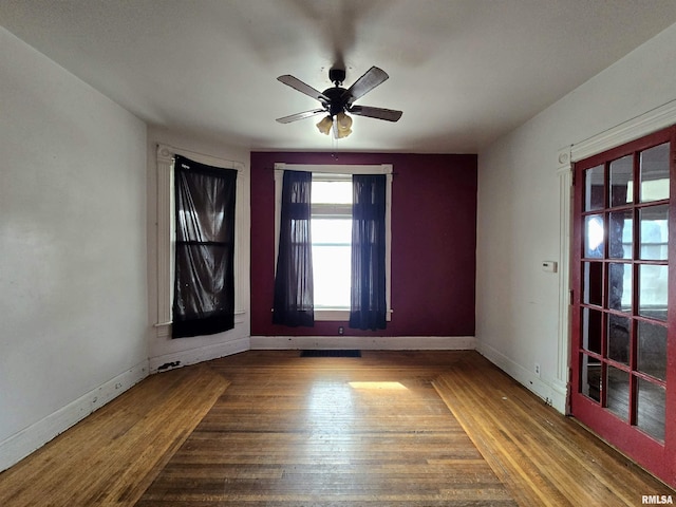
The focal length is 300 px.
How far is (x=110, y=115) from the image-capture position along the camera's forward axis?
105 inches

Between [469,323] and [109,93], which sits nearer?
[109,93]

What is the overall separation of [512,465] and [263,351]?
2.92 metres

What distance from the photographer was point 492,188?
3.67 meters

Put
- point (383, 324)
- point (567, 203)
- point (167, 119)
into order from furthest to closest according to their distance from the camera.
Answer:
point (383, 324), point (167, 119), point (567, 203)

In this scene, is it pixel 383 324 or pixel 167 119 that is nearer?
pixel 167 119

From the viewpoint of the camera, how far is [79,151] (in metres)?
2.38

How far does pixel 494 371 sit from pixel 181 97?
4110 mm

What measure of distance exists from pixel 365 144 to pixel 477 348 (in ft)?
9.80

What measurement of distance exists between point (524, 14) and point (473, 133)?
1.78m

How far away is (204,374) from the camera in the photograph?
3.24 meters

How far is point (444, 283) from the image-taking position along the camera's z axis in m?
4.10

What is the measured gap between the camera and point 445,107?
2697 mm

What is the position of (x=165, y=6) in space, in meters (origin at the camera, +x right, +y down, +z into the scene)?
(-0.92, -1.31, 1.60)

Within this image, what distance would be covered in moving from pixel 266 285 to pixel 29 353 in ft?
7.61

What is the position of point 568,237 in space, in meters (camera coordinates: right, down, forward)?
(1.89, -0.13, 2.48)

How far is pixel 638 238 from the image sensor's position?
1.94 metres

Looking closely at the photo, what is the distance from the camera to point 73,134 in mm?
2316

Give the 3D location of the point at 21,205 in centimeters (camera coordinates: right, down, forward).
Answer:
(-205, -31, 196)

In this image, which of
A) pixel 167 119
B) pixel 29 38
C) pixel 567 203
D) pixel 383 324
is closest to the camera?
pixel 29 38

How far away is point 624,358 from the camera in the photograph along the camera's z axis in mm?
2045

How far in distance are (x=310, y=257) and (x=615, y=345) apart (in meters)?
3.02

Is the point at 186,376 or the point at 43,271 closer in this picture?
the point at 43,271
